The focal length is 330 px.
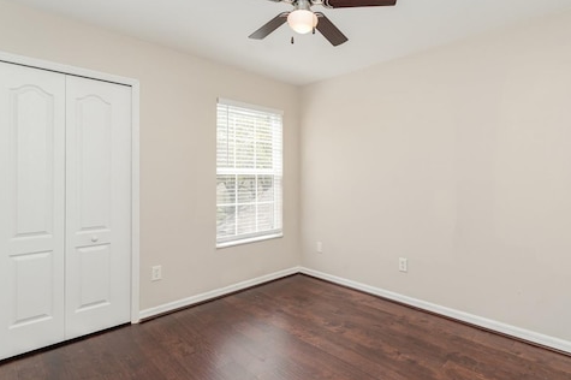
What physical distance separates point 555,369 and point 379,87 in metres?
2.75

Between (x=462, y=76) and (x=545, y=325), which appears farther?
(x=462, y=76)

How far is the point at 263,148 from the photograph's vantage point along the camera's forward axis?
404cm

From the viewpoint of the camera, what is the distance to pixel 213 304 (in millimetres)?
3376

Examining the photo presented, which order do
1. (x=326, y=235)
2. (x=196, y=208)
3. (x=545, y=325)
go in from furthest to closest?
(x=326, y=235) > (x=196, y=208) > (x=545, y=325)

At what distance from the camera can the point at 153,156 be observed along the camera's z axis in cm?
312

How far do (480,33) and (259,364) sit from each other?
3.08 m

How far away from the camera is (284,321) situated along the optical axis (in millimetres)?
2940

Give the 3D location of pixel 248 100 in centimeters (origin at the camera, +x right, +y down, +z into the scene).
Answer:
(-41, -102, 380)

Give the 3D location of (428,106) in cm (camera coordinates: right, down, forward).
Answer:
(135, -79, 300)

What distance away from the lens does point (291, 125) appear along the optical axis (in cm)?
425

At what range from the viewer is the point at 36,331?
259cm

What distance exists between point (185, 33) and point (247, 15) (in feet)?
2.16

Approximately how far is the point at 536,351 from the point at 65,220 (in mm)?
3640

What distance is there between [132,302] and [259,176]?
5.97 ft

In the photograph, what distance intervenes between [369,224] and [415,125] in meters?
1.14

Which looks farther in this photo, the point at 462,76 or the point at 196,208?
the point at 196,208

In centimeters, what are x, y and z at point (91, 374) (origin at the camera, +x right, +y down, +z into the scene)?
(-123, 119, 227)

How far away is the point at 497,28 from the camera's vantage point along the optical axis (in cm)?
251

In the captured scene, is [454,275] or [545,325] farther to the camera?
[454,275]

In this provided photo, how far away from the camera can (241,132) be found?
381 centimetres

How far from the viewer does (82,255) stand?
279 cm

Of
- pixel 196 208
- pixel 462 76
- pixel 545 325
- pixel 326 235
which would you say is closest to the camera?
pixel 545 325
